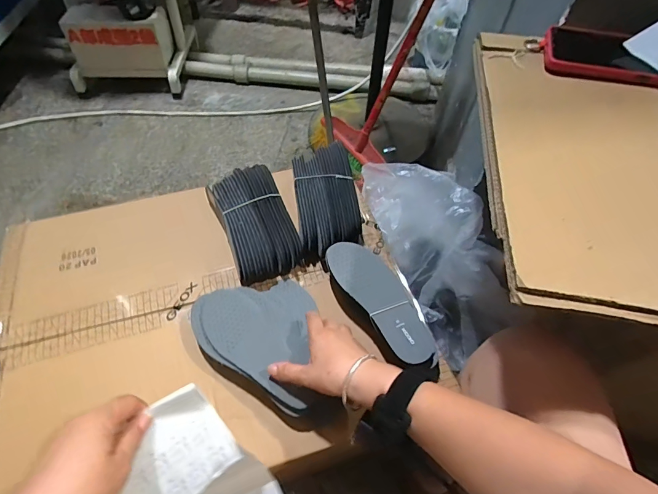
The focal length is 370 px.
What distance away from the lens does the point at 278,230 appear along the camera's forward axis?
558mm

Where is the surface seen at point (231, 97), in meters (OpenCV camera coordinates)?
(-0.394, -0.600, 1.470)

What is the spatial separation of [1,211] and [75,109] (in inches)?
20.95

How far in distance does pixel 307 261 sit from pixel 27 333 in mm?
413

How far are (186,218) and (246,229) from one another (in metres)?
0.161

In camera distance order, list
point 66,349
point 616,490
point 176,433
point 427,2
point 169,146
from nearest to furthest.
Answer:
point 616,490 < point 176,433 < point 66,349 < point 427,2 < point 169,146

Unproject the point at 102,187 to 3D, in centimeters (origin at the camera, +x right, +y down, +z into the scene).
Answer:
(-72.1, -18.9, 113.2)

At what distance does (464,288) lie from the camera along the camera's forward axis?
2.372 ft

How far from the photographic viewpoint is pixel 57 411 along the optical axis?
44.1cm

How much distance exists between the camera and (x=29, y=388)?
0.452 m

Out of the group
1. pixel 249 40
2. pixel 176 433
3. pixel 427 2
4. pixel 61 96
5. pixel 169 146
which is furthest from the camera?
pixel 249 40

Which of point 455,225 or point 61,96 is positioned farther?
point 61,96

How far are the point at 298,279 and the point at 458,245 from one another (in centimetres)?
30.9

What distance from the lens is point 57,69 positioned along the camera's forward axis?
59.88 inches

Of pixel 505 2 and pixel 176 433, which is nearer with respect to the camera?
pixel 176 433

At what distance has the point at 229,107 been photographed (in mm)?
1437

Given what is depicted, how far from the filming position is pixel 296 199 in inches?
23.21

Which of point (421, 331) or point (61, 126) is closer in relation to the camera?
point (421, 331)

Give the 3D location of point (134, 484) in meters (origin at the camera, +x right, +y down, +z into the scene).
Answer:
(-0.166, 0.203, 0.306)

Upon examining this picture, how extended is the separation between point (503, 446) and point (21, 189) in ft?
4.648

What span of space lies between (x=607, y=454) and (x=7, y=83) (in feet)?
6.789

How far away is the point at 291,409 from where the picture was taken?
0.432 m

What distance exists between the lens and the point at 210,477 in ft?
1.087
